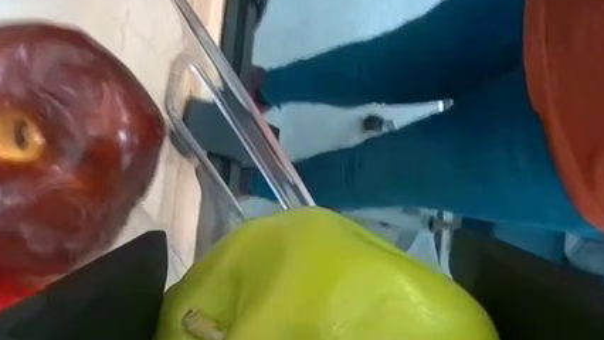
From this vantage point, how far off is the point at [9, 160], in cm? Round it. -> 12 centimetres from the camera.
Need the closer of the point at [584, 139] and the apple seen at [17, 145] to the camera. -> The nearer one is the apple seen at [17, 145].
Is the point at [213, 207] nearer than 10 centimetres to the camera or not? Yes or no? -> No.
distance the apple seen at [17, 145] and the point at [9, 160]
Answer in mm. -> 5 millimetres
